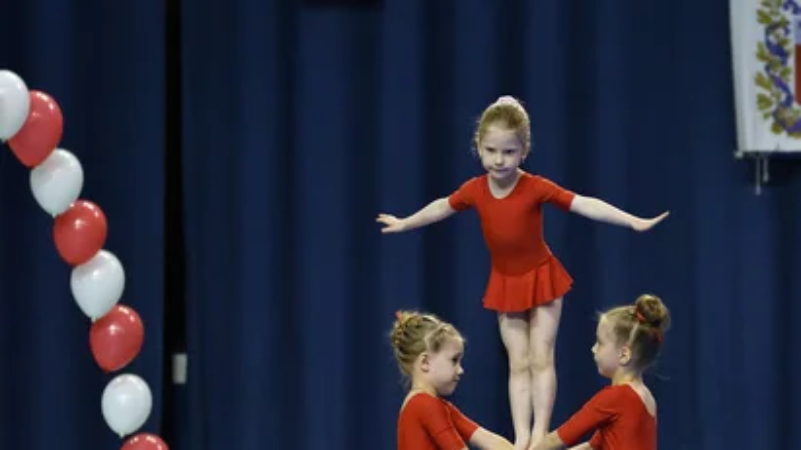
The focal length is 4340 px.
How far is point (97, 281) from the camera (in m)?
18.766
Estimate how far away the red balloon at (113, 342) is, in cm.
1890.6
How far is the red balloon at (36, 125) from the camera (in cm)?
1832.8
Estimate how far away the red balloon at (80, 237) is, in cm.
1867.2
